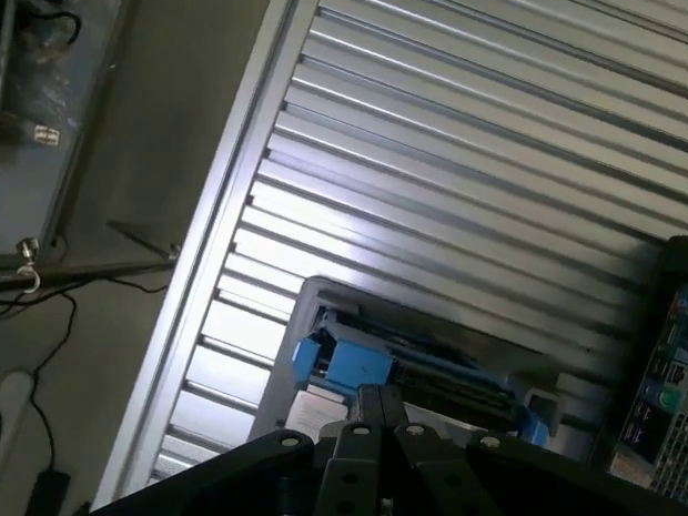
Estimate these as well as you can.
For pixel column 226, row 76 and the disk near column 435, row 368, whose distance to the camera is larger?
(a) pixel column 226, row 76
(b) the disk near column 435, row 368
a
